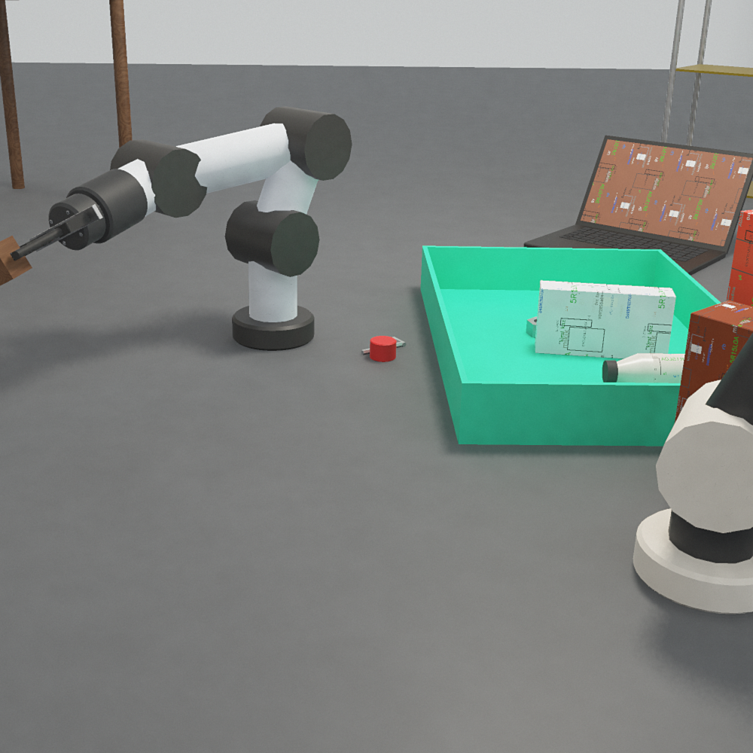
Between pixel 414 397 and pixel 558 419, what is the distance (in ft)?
0.68

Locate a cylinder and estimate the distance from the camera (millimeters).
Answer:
[382,349], 1381 millimeters

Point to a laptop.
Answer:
(660, 202)

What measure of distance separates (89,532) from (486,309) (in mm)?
830

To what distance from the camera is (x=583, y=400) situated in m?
1.14

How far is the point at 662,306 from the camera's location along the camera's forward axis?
138.1cm

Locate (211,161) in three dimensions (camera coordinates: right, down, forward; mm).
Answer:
(-217, -283, 1339)

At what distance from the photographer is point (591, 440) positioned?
115.8 centimetres

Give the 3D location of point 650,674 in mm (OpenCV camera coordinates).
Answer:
(212, 230, 783)

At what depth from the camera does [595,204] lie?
2.12 metres

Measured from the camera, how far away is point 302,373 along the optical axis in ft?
4.41

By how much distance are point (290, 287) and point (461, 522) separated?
21.43 inches

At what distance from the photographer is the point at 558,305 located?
1398mm

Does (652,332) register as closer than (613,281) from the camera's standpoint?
Yes

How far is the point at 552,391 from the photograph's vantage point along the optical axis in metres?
1.13

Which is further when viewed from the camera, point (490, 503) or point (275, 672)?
point (490, 503)

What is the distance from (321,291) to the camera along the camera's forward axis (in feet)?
5.52

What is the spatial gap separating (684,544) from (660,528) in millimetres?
41

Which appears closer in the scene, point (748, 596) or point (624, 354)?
point (748, 596)
